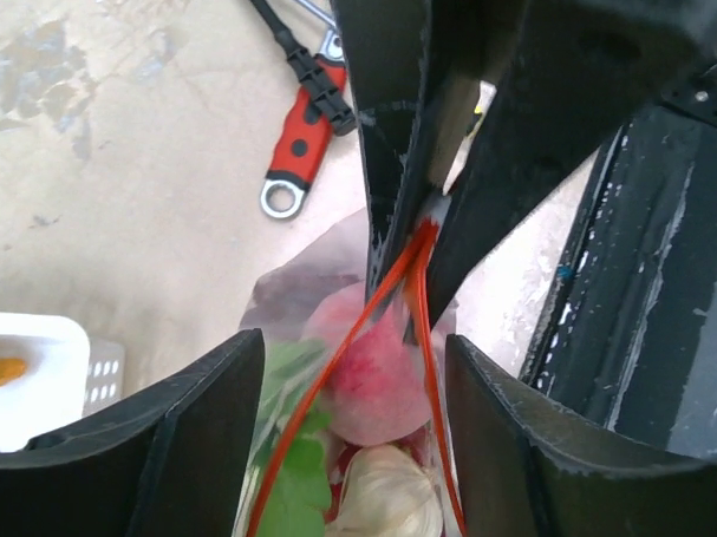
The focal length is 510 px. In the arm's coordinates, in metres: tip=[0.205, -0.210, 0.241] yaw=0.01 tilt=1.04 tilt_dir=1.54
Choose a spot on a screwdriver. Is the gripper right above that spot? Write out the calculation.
Screwdriver: at (321, 89)
Spot straight below the gripper: (352, 345)
Error right in the picture ≈ -0.021 m
Error up in the picture ≈ 0.196 m
Picture right, in the arm's axes = (cos(yaw), sin(yaw)) = (cos(0.01), sin(0.01)) = (1.000, 0.010)
Picture up, in the arm's axes = (-sin(yaw), cos(yaw)) = (-0.010, 1.000)
Move = error right · picture right + error up · picture up = -0.021 · (1.000, 0.010) + 0.196 · (-0.010, 1.000) = (-0.023, 0.196) m
Goal = tip + move = (0.205, -0.210) + (-0.023, 0.196) = (0.182, -0.014) m
Distance to move = √((-0.023)² + 0.196²) = 0.197 m
Lined up (within 0.02 m)? 0.197 ≥ 0.02, so no
